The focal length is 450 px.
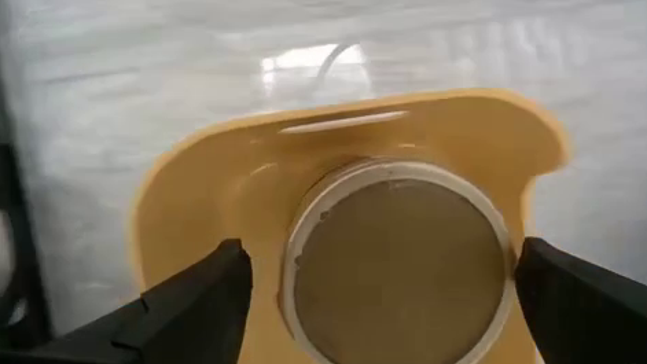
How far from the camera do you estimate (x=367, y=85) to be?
0.219m

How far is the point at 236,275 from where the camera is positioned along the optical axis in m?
0.093

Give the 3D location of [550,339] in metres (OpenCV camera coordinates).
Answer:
(0.046, 0.032, 0.088)

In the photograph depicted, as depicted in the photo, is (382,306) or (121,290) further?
(121,290)

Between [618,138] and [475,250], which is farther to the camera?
[618,138]

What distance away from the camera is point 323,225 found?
103mm

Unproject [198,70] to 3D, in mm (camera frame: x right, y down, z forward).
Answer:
(-59, -53, 213)

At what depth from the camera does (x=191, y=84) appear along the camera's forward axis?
0.700 ft

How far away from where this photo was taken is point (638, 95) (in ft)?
0.750

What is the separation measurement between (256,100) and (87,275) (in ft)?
0.388

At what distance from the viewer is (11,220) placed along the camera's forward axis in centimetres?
19.4

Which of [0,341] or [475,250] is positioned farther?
[0,341]

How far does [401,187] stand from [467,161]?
102 mm

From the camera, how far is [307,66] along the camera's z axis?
0.216 m

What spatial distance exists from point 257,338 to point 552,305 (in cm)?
16.3

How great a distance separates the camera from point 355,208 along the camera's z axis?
0.103 metres

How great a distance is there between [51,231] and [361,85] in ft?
0.542

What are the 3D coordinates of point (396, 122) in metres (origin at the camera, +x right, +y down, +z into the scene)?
(0.029, -0.023, 0.174)

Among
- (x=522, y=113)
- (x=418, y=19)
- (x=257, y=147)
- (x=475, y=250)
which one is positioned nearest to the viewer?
(x=475, y=250)

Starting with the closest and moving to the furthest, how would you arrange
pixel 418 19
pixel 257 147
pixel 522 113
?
1. pixel 522 113
2. pixel 257 147
3. pixel 418 19

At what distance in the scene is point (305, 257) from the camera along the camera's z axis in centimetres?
10.3

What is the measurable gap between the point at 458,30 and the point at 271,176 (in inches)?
4.61

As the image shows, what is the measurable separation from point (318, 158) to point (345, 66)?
4.8 centimetres
